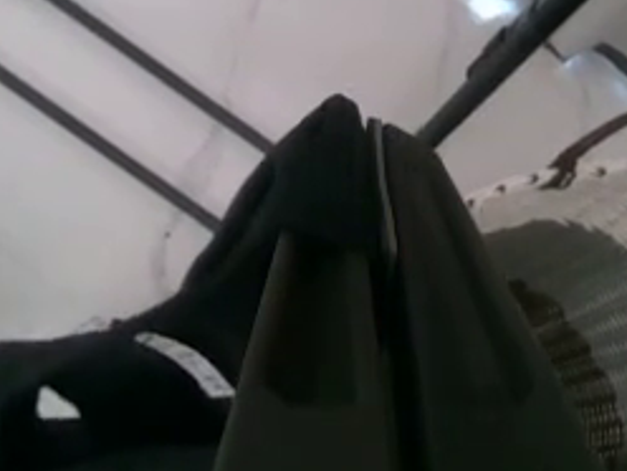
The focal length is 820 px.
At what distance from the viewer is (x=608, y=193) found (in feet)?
2.671

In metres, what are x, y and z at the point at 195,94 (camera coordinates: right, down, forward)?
(-0.165, -0.198, 1.145)

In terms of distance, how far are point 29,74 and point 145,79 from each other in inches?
6.10

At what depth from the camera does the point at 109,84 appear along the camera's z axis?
1.107 metres

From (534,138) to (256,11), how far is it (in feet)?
1.618

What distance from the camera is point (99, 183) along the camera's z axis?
105.8 cm

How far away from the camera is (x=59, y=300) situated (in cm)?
99.4

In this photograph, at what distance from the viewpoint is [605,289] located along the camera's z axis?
3.196 ft

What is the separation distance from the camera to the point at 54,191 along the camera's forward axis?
103.4cm

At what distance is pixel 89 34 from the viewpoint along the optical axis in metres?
1.121

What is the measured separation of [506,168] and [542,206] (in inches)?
19.96

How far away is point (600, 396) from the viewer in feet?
3.421

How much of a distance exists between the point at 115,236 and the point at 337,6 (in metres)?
0.530

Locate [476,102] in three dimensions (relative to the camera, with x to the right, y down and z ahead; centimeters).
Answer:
(14.9, -12.2, 75.0)

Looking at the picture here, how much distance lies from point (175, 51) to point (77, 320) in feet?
1.350

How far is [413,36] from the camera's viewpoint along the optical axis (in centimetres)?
132.3

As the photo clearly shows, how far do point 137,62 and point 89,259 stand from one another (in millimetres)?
294

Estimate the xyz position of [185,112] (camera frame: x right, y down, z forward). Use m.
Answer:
(-0.177, -0.171, 1.134)
